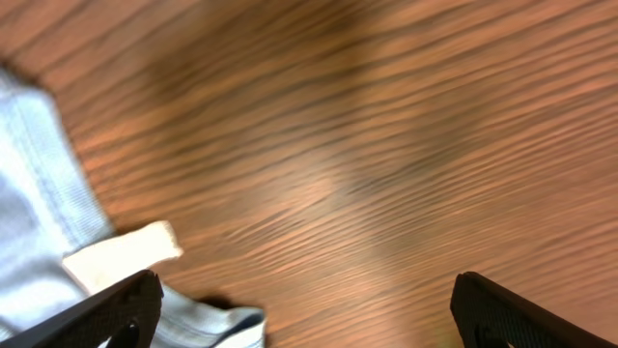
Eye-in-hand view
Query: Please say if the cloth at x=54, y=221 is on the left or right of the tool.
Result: left
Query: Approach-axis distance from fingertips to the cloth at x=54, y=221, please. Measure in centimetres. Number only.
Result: 6.0
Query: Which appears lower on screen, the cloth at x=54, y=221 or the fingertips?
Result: the fingertips
